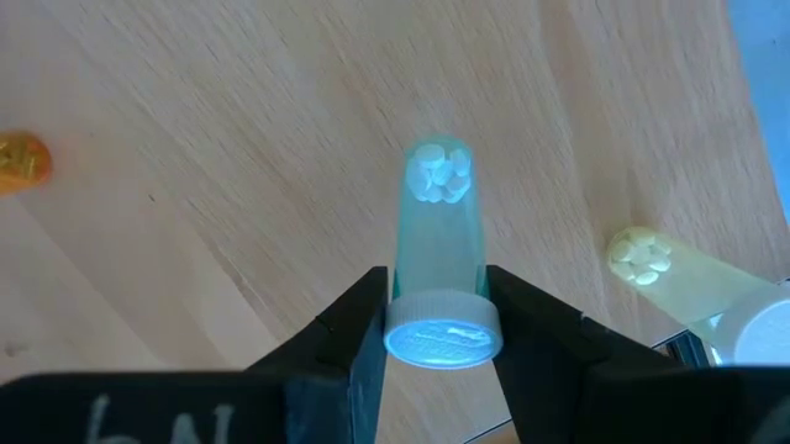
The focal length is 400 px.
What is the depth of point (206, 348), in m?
0.326
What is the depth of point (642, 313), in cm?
16.6
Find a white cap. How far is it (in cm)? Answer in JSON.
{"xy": [442, 333], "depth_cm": 8.4}
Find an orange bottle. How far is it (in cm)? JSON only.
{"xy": [26, 159], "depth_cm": 26.2}
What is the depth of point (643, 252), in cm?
14.9
